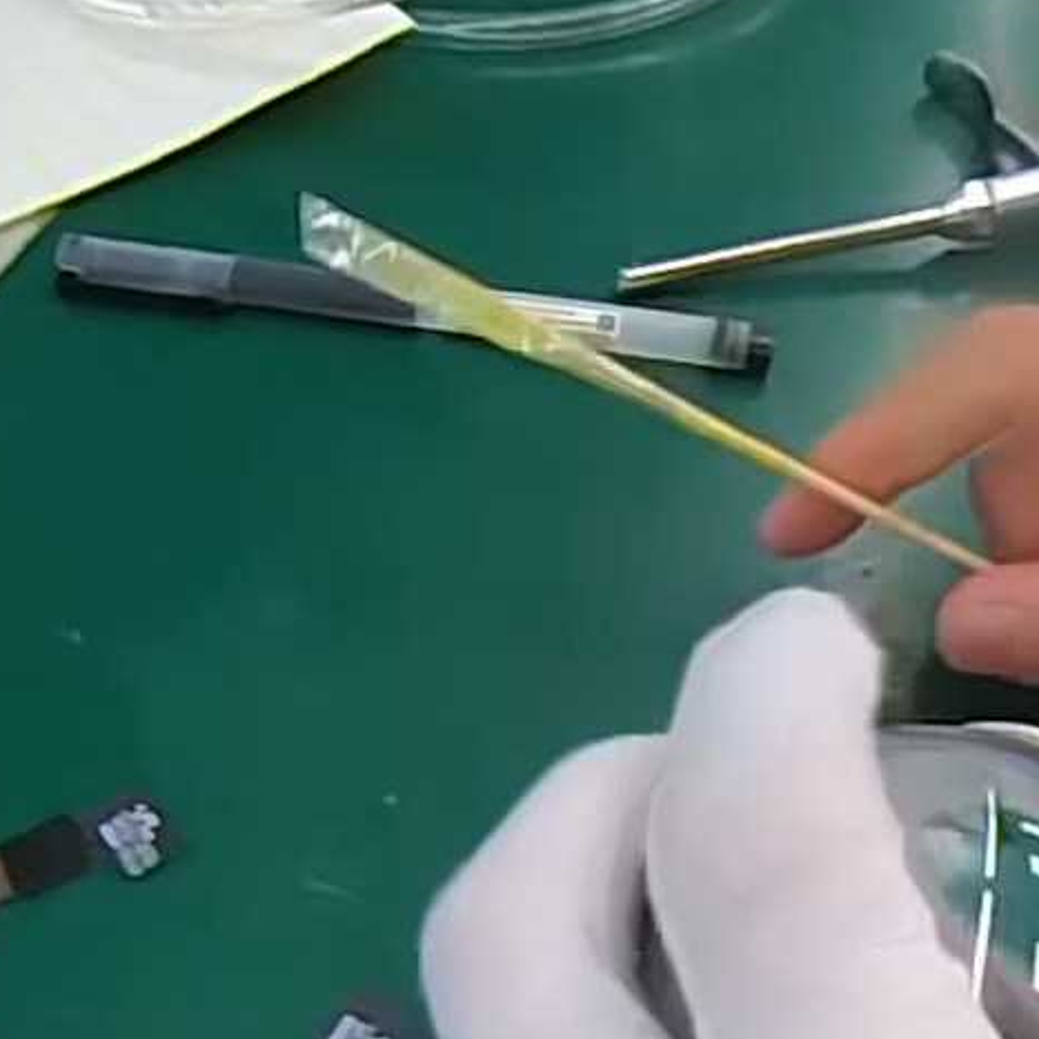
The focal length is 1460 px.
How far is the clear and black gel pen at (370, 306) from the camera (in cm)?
29.9
